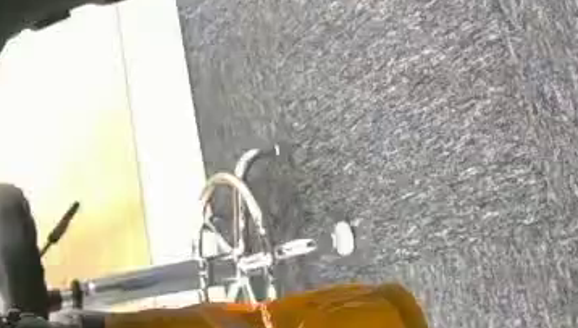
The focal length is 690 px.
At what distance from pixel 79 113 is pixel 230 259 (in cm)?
41.7

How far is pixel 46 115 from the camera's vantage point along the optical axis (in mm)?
1360

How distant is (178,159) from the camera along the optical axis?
4.851ft

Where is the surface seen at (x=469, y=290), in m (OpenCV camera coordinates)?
(0.227, 0.159, 0.858)

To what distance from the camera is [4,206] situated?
1.03 meters

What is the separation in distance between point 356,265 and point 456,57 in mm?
382

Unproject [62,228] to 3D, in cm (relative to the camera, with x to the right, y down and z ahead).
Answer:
(-34.1, 9.7, 116.0)

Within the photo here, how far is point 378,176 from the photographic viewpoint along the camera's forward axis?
1.00 metres

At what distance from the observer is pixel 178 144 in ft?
4.88

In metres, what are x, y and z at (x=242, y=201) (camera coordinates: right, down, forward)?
(-0.074, 0.063, 1.260)

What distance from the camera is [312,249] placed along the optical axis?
1.13m

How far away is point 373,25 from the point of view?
977mm

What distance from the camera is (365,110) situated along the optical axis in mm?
1011

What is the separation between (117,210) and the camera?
1390mm

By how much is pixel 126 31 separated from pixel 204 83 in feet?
0.62

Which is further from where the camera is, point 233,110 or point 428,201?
point 233,110

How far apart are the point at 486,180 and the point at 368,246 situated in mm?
271

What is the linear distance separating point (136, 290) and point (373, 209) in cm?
39.1

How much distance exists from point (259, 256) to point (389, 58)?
42.5 centimetres
